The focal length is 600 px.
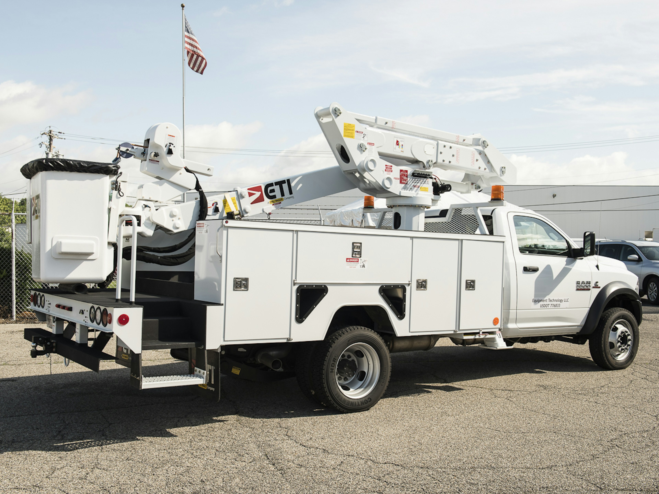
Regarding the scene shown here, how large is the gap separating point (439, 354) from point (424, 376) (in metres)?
1.92

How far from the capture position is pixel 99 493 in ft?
13.0

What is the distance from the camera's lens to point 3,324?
11.6 meters

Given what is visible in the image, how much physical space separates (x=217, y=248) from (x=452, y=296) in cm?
277

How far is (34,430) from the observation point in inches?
210

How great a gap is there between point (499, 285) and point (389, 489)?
11.5 ft

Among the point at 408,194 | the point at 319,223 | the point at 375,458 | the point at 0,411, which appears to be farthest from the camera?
the point at 319,223

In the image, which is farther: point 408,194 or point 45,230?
point 408,194

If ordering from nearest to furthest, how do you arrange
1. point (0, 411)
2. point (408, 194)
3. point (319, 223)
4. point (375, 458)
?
point (375, 458) → point (0, 411) → point (408, 194) → point (319, 223)

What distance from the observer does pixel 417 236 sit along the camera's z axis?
6324mm

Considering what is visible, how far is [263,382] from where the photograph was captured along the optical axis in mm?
6316

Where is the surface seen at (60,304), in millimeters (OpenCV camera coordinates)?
(-2602, 559, 5832)

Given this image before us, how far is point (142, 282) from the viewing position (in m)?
6.79

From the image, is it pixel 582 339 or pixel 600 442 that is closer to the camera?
pixel 600 442

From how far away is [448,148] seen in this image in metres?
7.97

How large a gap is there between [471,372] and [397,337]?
234 cm

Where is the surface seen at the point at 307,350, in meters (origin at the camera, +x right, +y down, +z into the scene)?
(-0.21, 1.00, 5.80)

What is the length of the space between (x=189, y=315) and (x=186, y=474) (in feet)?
4.72

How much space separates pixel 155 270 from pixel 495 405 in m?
4.06

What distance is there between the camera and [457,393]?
23.2ft

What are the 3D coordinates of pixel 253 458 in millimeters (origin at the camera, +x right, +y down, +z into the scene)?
(-591, 1653, 4711)

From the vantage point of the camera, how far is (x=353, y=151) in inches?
275

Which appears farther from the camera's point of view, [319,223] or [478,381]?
[319,223]
